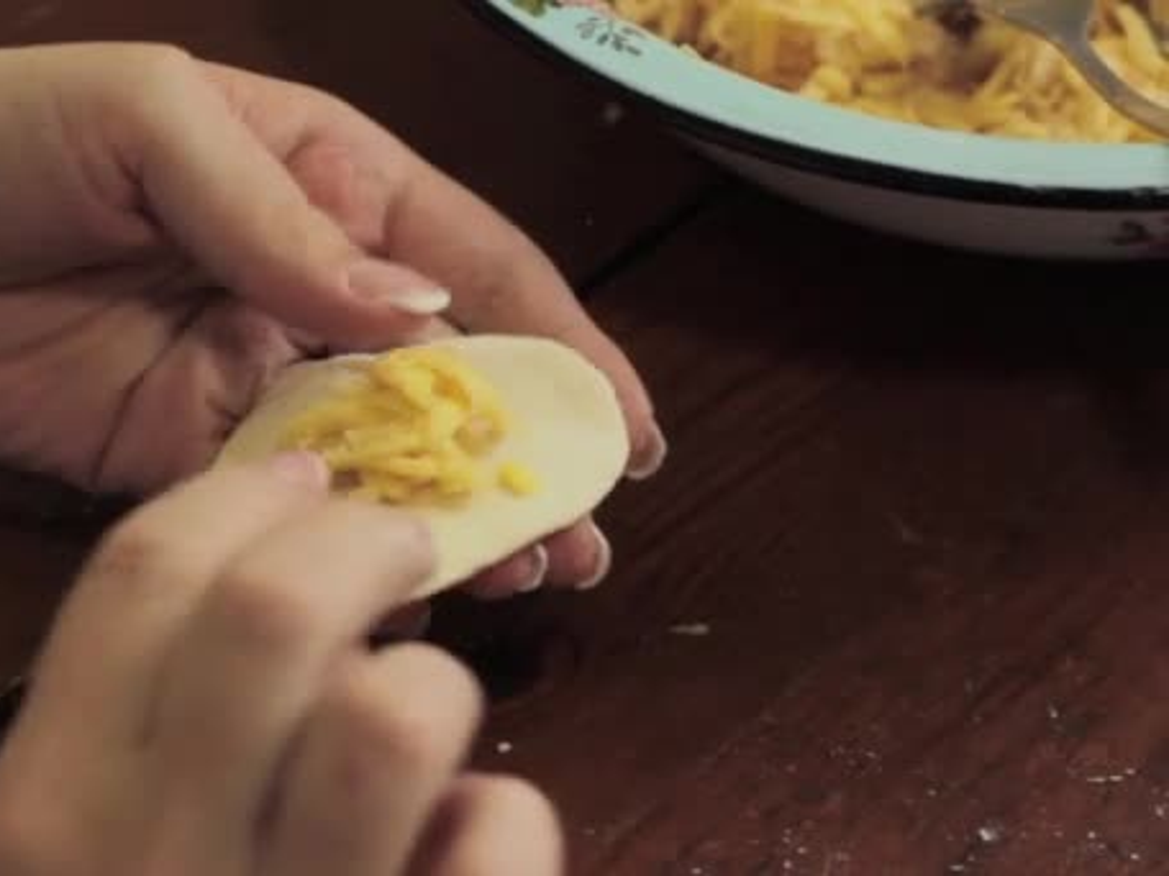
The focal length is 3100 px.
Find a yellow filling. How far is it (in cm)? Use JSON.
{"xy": [411, 431], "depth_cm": 59.6}
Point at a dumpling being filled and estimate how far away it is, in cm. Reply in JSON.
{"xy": [455, 439], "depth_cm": 60.3}
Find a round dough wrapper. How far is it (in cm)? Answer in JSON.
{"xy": [539, 439], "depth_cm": 60.9}
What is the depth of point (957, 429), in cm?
63.8
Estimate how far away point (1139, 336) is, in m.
0.656
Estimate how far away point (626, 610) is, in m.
0.612
